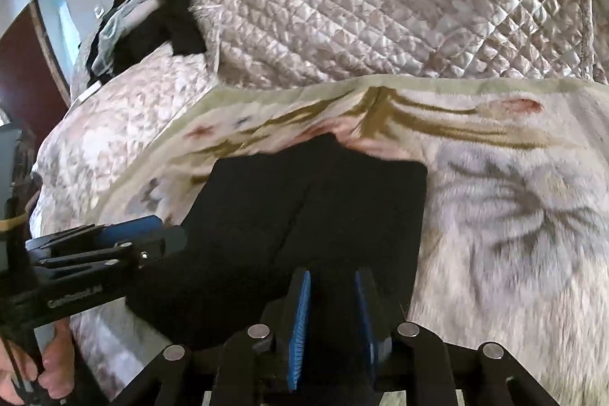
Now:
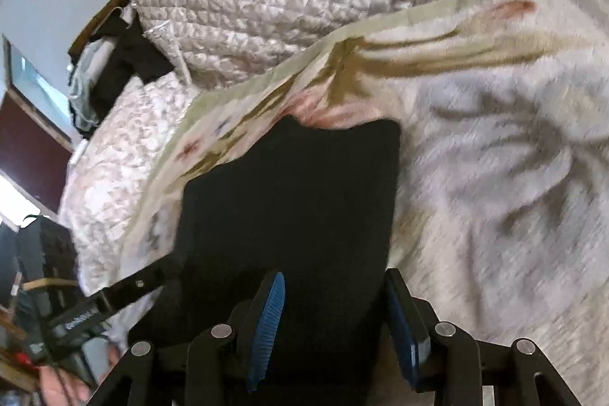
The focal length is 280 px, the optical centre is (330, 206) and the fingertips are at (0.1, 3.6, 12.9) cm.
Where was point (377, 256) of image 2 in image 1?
[407, 256]
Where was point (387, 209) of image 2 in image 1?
[417, 226]
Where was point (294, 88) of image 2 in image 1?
[327, 112]
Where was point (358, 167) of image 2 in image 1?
[395, 188]
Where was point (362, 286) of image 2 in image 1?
[389, 282]
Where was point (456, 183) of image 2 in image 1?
[465, 217]
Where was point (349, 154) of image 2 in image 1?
[388, 178]
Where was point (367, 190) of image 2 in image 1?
[403, 205]
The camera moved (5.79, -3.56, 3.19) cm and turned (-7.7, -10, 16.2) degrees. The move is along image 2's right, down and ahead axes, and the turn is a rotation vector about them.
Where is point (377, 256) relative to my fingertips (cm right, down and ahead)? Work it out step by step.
In image 1: (407, 256)
Lens distortion: small
Without the rotation = (407, 256) rotated by (7.7, 10, -16.2) degrees = (468, 188)
Parallax in x = 468 − 377 = 91 px
Pixels from centre = 468 − 330 = 138 px
Depth = (focal length × move right − pixels from centre × move ahead) ÷ parallax = (280 × 5.79 − 138 × 3.19) ÷ 91 = (1621.2 − 440.22) ÷ 91 = 1180.98 ÷ 91 = 13.0 cm
Right of the camera = (x − centre x) × depth ÷ focal length = (377 − 330) × 13.0 ÷ 280 = 2.2 cm
Down from the camera = (y − centre y) × depth ÷ focal length = (256 − 206) × 13.0 ÷ 280 = 2.3 cm
Offset = (right, down, depth) − fingertips = (2.2, 2.3, 13.0) − (0.1, 3.6, 12.9) = (2.1, -1.3, 0.1) cm
Between the fingers? maybe
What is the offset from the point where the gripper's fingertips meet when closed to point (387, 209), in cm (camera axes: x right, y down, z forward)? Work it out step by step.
In image 1: (417, 226)
Lens distortion: small
Without the rotation = (417, 226) rotated by (7.7, 10, -16.2) degrees = (471, 154)
Parallax in x = 471 − 387 = 84 px
Pixels from centre = 471 − 330 = 141 px
Depth = (focal length × move right − pixels from centre × move ahead) ÷ parallax = (280 × 5.79 − 141 × 3.19) ÷ 84 = (1621.2 − 449.79) ÷ 84 = 1171.41 ÷ 84 = 13.9 cm
Right of the camera = (x − centre x) × depth ÷ focal length = (387 − 330) × 13.9 ÷ 280 = 2.8 cm
Down from the camera = (y − centre y) × depth ÷ focal length = (209 − 206) × 13.9 ÷ 280 = 0.1 cm
Offset = (right, down, depth) − fingertips = (2.8, 0.1, 13.9) − (0.1, 3.6, 12.9) = (2.7, -3.5, 1.0) cm
Between the fingers? no
